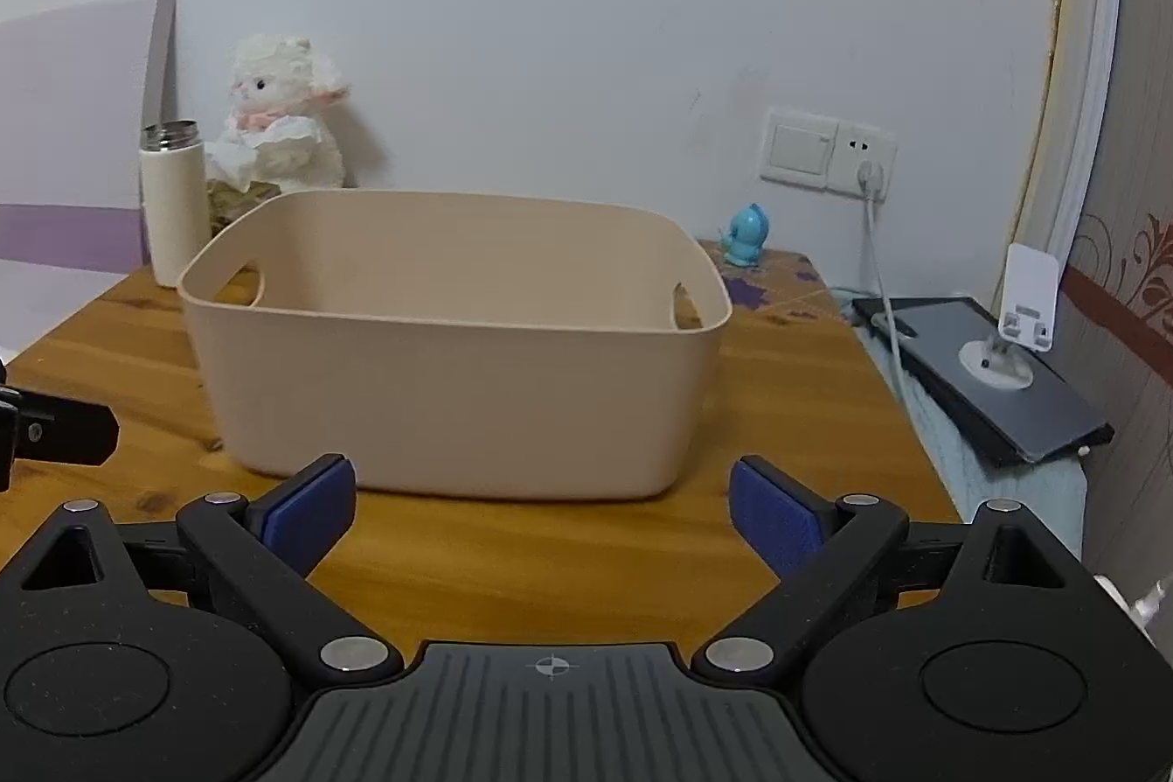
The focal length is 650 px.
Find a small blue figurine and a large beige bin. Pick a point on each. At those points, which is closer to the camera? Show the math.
Small blue figurine: pixel (746, 233), depth ≈ 68.6 cm
Large beige bin: pixel (460, 344), depth ≈ 28.5 cm
Comparison: 28.5 < 68.6
Closer to the camera: large beige bin
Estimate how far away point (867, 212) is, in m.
0.742
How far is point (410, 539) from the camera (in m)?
0.315
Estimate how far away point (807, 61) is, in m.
0.675
